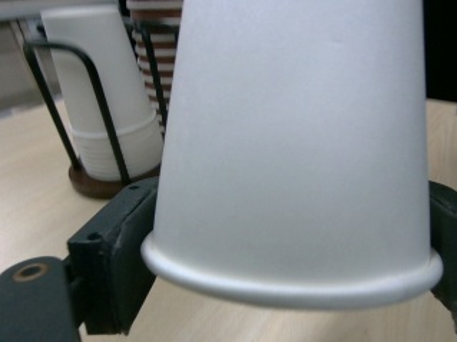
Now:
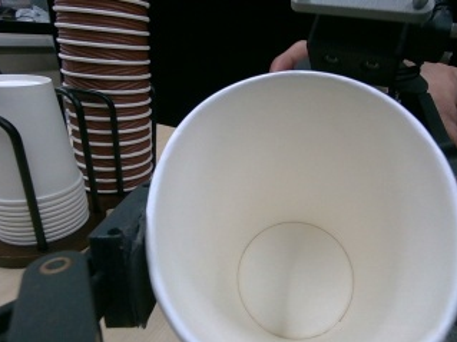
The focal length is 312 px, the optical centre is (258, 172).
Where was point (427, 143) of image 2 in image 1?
moved
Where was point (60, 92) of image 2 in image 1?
[129, 26]
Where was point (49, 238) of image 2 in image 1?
[131, 173]
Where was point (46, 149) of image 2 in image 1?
[120, 82]
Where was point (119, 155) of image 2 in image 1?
hidden
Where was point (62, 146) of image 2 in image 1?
[134, 80]
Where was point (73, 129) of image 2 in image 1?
[144, 68]
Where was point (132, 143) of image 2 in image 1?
hidden
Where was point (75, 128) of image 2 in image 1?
[145, 65]
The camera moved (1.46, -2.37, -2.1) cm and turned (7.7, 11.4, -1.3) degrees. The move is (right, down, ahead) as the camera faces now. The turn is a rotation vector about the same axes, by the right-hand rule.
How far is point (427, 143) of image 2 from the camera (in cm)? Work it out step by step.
In image 1: it moved, so can't triangulate
Depth by eye ≈ 7.3 cm
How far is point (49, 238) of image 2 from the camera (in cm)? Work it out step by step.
In image 1: (131, 173)
Lens distortion: small
Without the rotation = (131, 173) rotated by (-7.7, -11.4, 1.3) degrees = (49, 214)
Shift in y = 214 - 238 = -24 px
Pixels from centre = 214 - 172 = 42 px
Depth = (focal length × move down - pixels from centre × move ahead) / shift = (312 × (-2.37) - 42 × (-2.1)) / (-24) = (-739.44 - (-88.2)) / (-24) = -651.24 / (-24) = 27.1 cm
